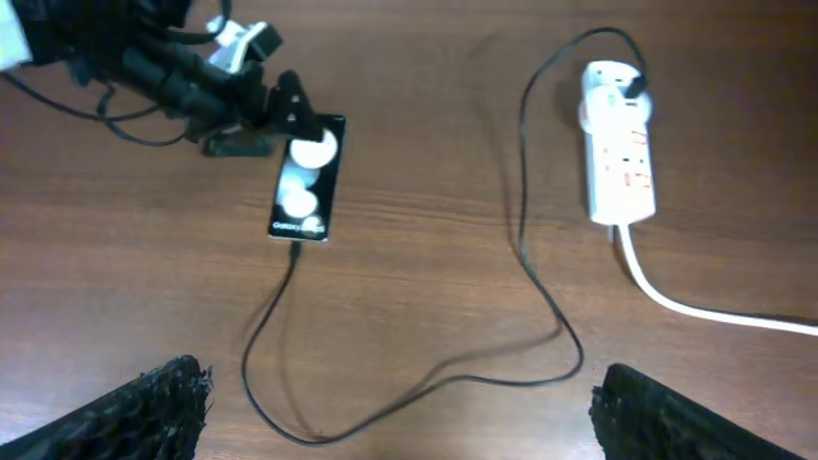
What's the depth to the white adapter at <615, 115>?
0.46 m.

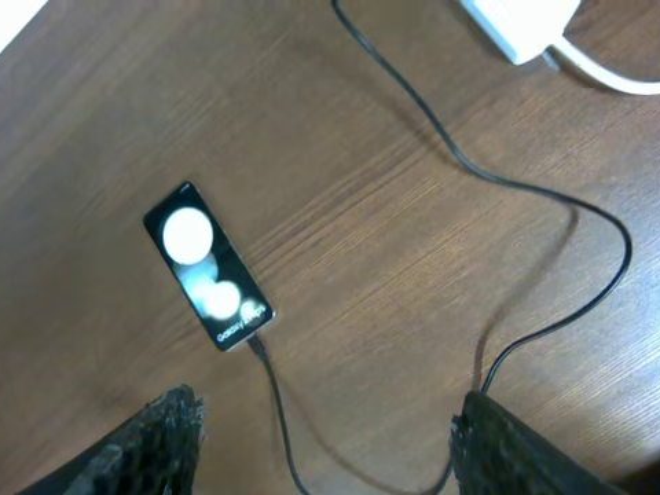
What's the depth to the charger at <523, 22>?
0.35 m.

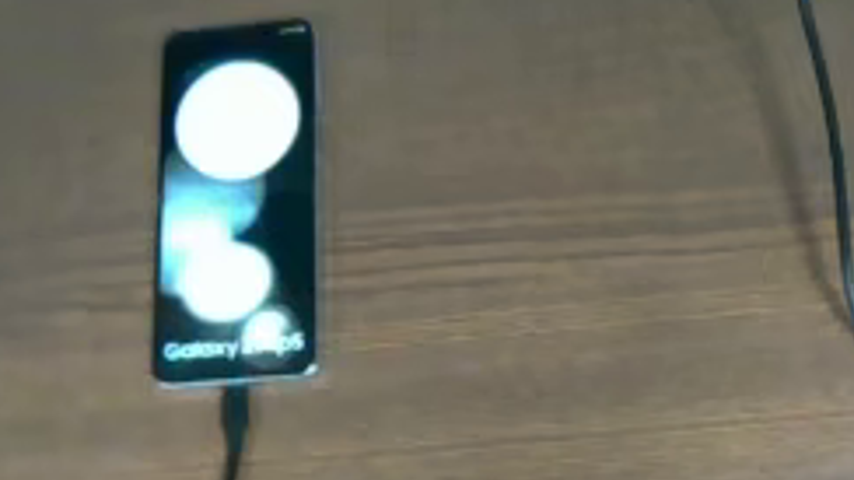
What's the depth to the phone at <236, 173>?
0.50 m.

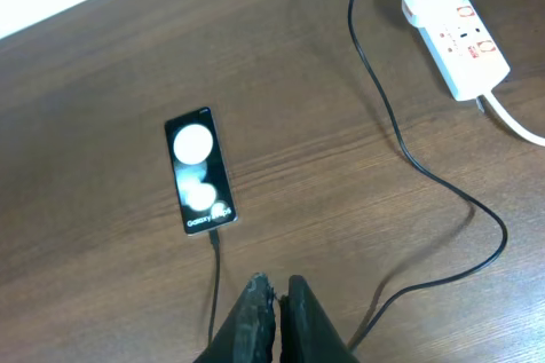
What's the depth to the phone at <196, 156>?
0.50 m.

